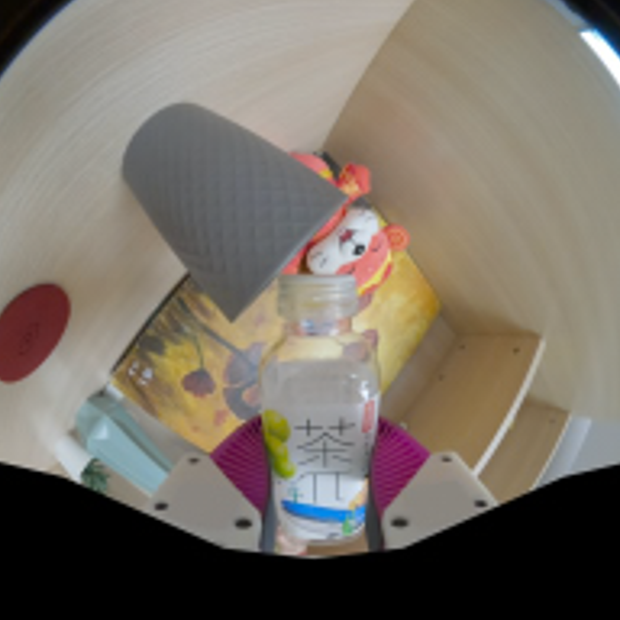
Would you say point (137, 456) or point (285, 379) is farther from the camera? point (137, 456)
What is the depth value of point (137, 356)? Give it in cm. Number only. 34.4
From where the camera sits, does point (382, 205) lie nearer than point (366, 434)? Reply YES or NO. NO
